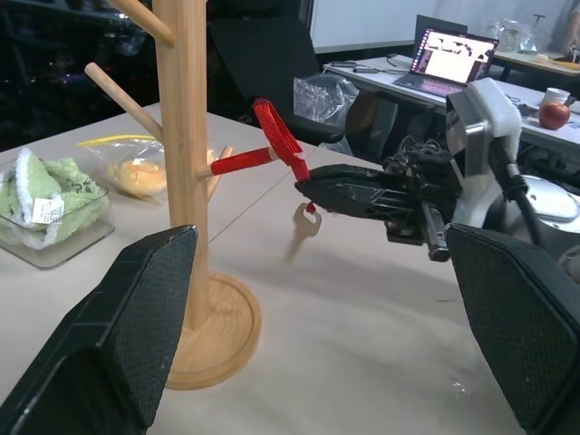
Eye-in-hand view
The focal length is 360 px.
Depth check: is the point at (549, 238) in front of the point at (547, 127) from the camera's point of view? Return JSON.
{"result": true}
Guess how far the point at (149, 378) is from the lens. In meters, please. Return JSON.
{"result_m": 0.070}
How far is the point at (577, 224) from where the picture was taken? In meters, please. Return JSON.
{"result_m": 0.229}
